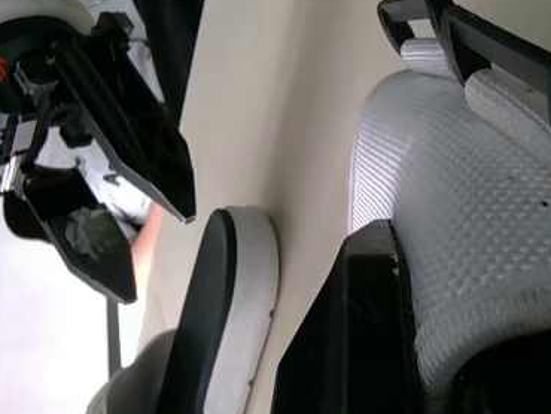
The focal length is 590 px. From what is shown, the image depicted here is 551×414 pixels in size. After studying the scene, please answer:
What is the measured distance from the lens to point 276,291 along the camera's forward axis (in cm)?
34.2

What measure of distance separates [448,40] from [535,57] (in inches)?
0.89

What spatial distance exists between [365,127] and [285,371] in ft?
0.23

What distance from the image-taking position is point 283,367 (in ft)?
0.23

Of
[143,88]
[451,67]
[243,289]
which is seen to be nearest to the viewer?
[451,67]

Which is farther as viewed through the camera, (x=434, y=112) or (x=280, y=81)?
(x=280, y=81)

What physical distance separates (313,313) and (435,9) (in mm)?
60

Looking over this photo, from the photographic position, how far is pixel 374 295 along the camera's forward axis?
6.3 cm

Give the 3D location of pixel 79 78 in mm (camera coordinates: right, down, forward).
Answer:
(-65, -43, 205)

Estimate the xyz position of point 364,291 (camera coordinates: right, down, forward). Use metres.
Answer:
(0.010, 0.009, 0.064)

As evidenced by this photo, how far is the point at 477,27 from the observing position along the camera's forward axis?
8.0 centimetres

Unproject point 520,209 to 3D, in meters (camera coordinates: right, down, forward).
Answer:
(0.028, 0.000, 0.064)

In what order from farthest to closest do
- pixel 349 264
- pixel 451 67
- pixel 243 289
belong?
pixel 243 289, pixel 451 67, pixel 349 264

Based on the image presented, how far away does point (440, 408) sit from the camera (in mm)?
56

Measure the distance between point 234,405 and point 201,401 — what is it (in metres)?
0.02

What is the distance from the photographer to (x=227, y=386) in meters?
0.31

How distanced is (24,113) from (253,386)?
181 millimetres

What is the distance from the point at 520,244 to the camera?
0.06 metres

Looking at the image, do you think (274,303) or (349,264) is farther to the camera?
(274,303)

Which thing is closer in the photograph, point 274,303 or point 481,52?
point 481,52

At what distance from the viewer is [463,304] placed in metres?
0.06

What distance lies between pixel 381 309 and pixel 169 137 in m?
0.15

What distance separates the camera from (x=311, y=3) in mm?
324
